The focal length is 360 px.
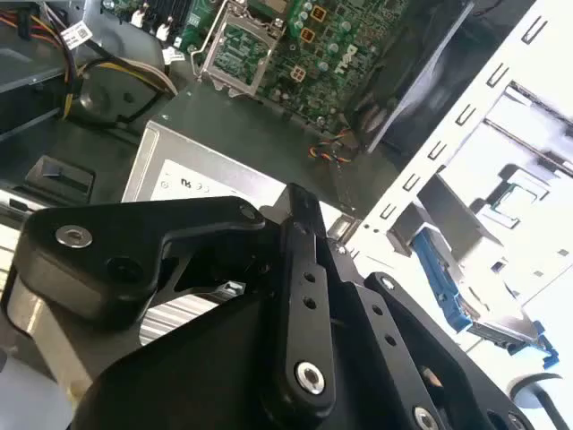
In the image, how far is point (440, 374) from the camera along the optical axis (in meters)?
0.089

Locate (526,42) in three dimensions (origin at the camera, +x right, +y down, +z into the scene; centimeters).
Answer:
(11.3, -8.1, 16.4)

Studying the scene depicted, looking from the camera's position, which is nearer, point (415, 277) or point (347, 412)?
point (347, 412)

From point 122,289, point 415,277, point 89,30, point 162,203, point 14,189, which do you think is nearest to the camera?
point 122,289

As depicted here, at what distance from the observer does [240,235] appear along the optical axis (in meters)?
0.105

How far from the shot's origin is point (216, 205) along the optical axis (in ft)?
0.349

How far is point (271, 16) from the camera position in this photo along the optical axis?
0.970ft

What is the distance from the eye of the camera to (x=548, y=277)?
1.548ft

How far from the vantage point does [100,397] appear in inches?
2.00

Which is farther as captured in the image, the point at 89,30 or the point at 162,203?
the point at 89,30

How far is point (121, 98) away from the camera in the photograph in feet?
1.114

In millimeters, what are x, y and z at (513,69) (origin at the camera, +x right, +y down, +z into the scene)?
(110, -70, 170)

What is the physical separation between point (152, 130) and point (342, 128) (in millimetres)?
179

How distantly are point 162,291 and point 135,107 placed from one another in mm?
304

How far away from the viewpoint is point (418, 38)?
212 mm

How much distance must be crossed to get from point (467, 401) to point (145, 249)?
0.080m

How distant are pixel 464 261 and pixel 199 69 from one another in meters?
0.263

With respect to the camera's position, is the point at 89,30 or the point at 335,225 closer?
the point at 335,225

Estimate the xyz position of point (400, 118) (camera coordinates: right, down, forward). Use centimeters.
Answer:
(6.6, -5.5, 20.2)

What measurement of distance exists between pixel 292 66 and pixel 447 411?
0.975 ft

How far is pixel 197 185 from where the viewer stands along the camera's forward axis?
0.220m

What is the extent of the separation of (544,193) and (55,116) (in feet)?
1.632

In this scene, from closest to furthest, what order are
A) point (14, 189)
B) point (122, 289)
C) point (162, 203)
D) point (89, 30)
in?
point (122, 289)
point (162, 203)
point (14, 189)
point (89, 30)
